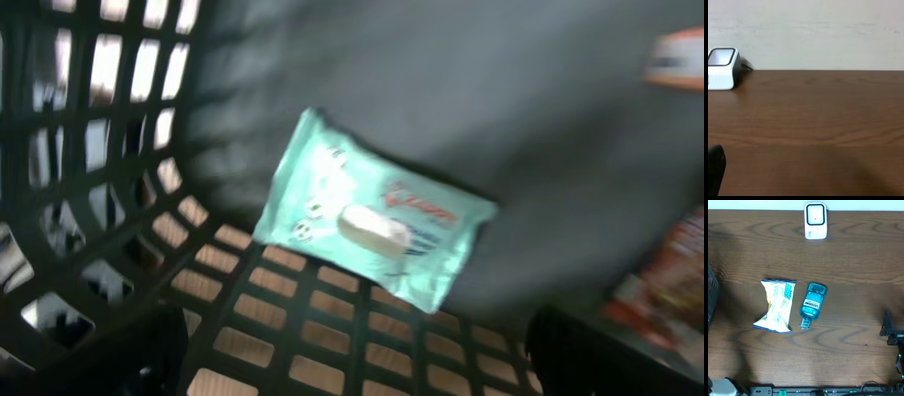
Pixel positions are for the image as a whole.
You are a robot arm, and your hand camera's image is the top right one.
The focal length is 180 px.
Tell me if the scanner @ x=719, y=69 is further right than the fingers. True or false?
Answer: false
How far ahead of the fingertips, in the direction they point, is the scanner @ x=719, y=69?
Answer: 37.3 cm
